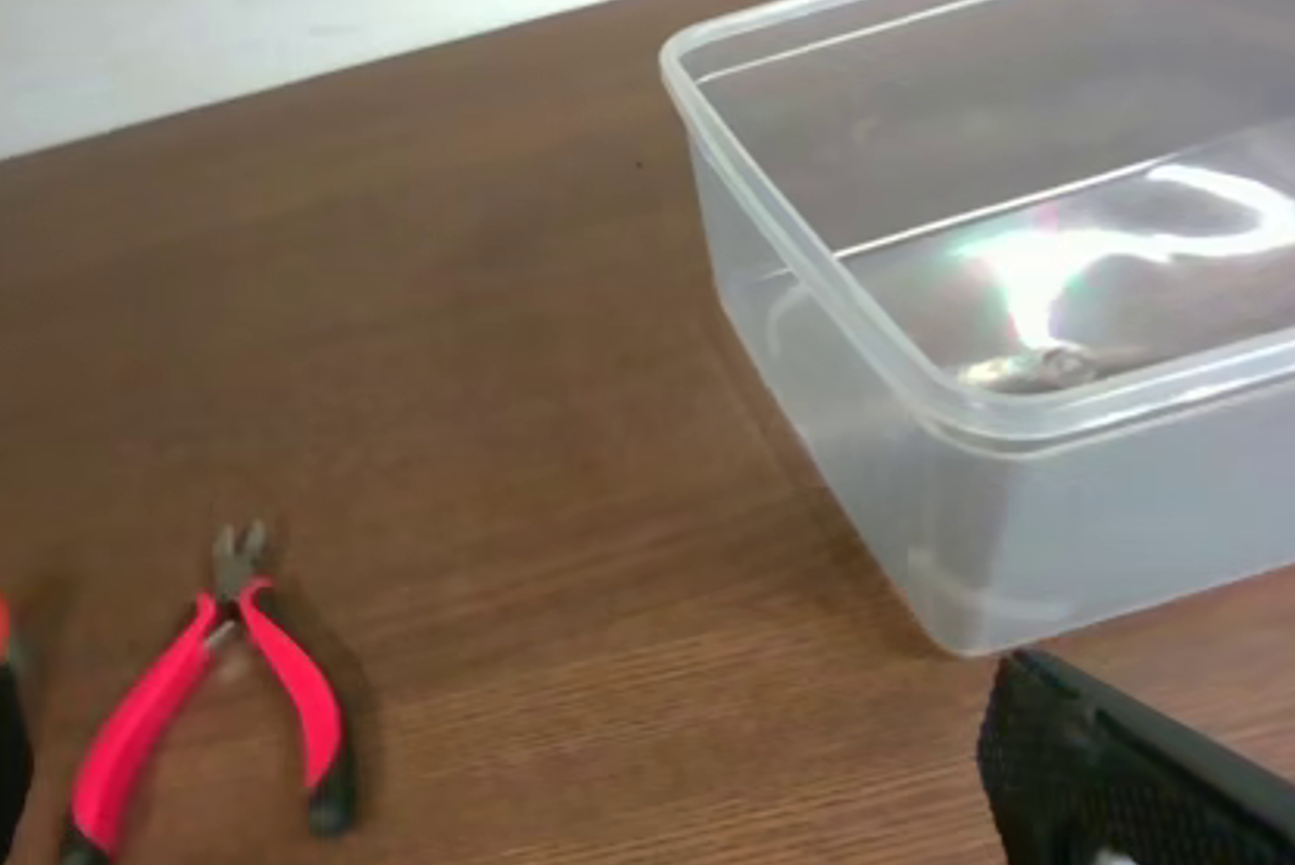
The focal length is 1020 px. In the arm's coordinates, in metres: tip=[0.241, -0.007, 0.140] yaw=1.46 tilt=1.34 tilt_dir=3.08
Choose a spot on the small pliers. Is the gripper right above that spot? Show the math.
Small pliers: at (241, 604)
Going straight down, the gripper lands: below the image
Offset right in the image ≈ -0.108 m
Offset up in the image ≈ 0.129 m
Image right, in the arm's axes = (cos(yaw), sin(yaw)) = (cos(1.46), sin(1.46)) = (0.111, 0.994)
Image up, in the arm's axes = (-sin(yaw), cos(yaw)) = (-0.994, 0.111)
Move = offset right * image right + offset up * image up = -0.108 * (0.111, 0.994) + 0.129 * (-0.994, 0.111) = (-0.140, -0.093) m
Goal = tip + move = (0.241, -0.007) + (-0.140, -0.093) = (0.101, -0.100) m
Distance to move = sqrt((-0.140)^2 + (-0.093)^2) = 0.168 m
Lined up (within 0.02 m)? 0.168 >= 0.02, so no
